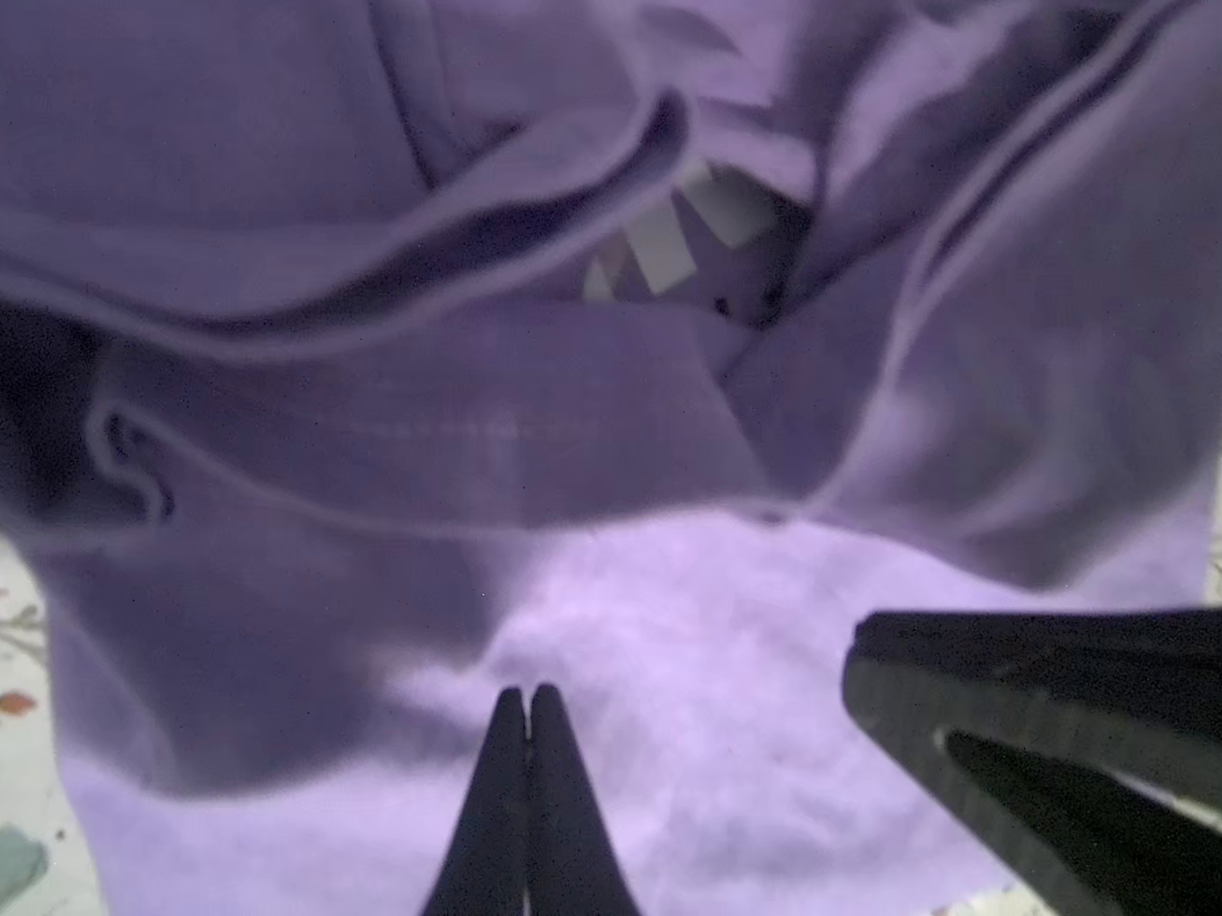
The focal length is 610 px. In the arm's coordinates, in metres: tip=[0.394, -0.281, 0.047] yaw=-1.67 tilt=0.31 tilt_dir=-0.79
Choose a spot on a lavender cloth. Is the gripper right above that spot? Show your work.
Lavender cloth: at (265, 109)
Spot straight below the gripper: (500, 649)
Gap right in the picture ≈ -0.033 m
Gap up in the picture ≈ 0.085 m
Picture right, in the arm's axes = (cos(yaw), sin(yaw)) = (cos(-1.67), sin(-1.67)) = (-0.099, -0.995)
Picture up, in the arm's axes = (-sin(yaw), cos(yaw)) = (0.995, -0.099)
Move = gap right · picture right + gap up · picture up = -0.033 · (-0.099, -0.995) + 0.085 · (0.995, -0.099) = (0.088, 0.024) m
Target = tip + move = (0.394, -0.281) + (0.088, 0.024) = (0.482, -0.257) m
Length of the move = √(0.088² + 0.024²) = 0.091 m
Lined up (within 0.02 m)? 0.091 ≥ 0.02, so no
